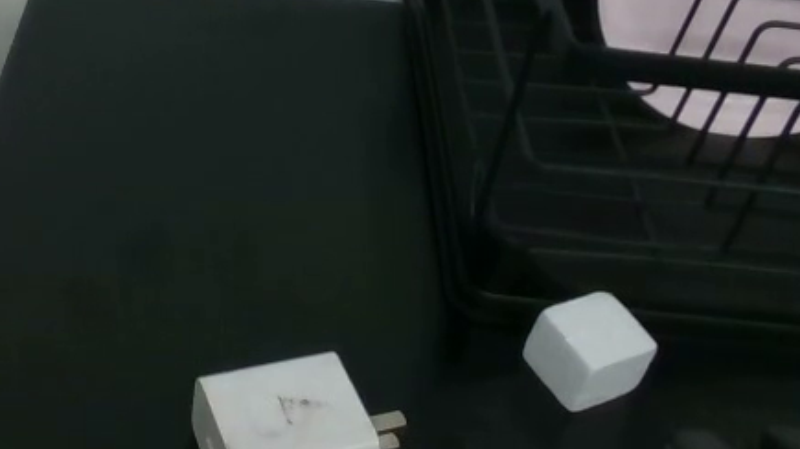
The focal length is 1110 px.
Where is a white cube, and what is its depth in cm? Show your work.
Location: (589, 348)
Edge pixels: (552, 306), (626, 393)
Size in pixels = sqrt((626 - 552)^2 + (393 - 306)^2) = 114 px
Physical size: about 4.5 cm
Distance = focal length * physical size / size in pixels = 1110 * 4.5 / 114 = 43.8 cm
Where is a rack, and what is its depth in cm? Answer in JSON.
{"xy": [569, 188], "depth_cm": 53.2}
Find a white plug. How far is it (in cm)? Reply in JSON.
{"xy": [287, 435], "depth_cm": 37.0}
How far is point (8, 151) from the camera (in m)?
0.515
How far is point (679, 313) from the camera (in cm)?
46.6
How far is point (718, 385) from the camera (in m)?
0.458
